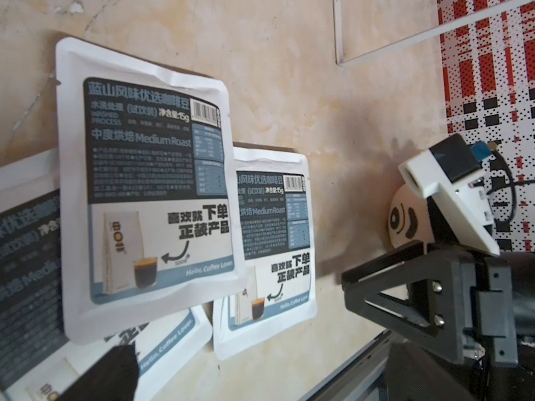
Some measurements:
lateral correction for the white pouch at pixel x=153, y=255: left
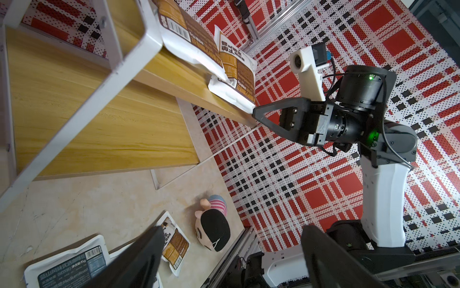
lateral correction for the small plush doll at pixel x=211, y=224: left
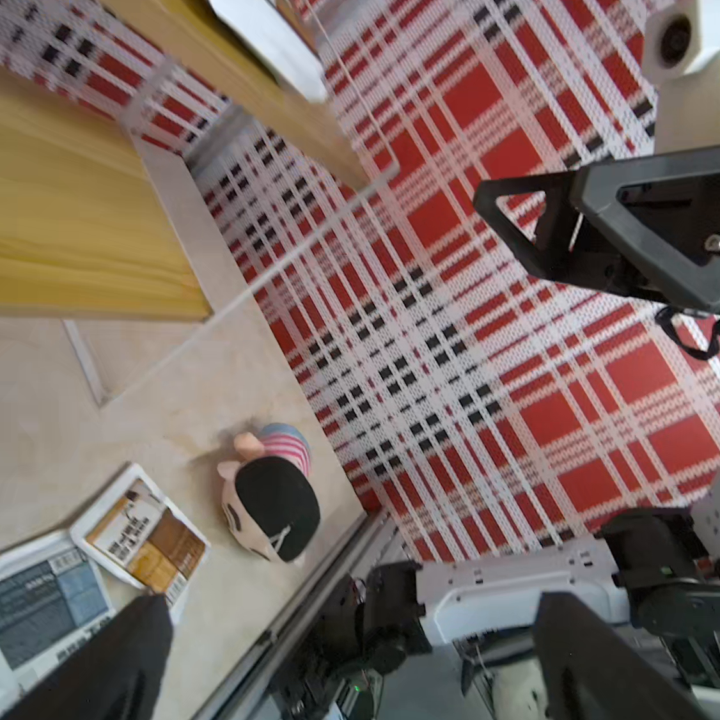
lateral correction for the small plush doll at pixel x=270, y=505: left
